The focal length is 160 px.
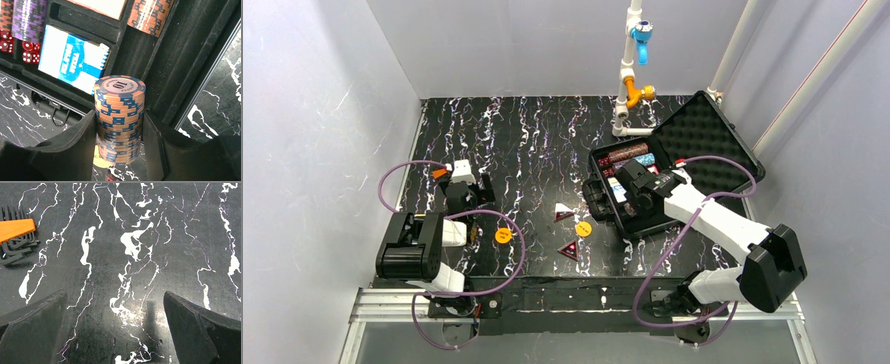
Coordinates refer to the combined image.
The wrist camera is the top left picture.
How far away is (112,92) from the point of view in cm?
11.7

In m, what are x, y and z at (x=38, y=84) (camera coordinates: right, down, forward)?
(-0.116, -0.009, 0.232)

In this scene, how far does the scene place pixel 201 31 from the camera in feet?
0.602

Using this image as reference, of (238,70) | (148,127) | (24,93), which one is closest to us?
(148,127)

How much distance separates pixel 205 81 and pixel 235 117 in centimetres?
9.6

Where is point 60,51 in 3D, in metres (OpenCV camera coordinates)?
(-0.080, -0.052, 0.218)

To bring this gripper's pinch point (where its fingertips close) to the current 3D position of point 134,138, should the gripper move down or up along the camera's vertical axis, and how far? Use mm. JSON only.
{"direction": "down", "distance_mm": 19}

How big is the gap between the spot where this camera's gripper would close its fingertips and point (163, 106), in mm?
92

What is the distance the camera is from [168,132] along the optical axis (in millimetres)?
90

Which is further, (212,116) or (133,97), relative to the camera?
(212,116)

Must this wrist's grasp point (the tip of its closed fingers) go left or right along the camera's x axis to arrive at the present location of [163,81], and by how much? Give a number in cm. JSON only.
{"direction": "right", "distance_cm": 5.7}

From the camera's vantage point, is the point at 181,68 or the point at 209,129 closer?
the point at 181,68

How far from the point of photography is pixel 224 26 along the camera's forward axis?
157mm

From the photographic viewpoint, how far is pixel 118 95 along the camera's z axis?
113mm

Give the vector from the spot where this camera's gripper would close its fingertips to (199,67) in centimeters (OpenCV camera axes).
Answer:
(8.5, -4.5, 2.4)

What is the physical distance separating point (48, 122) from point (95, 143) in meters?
0.215

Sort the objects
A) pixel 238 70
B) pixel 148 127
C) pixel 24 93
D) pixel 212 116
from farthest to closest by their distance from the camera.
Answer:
pixel 24 93, pixel 212 116, pixel 238 70, pixel 148 127

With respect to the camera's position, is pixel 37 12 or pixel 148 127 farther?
pixel 37 12

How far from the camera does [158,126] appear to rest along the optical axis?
0.100 meters

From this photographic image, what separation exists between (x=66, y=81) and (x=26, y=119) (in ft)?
0.528

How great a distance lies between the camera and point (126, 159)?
0.458 ft

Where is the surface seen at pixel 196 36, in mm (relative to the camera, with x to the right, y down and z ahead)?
(88, -62, 188)

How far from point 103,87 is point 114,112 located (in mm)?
21

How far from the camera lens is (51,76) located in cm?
23.6

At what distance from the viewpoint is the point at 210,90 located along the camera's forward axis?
212 millimetres

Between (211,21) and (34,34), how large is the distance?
0.708 ft

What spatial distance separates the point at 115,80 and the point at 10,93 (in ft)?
0.904
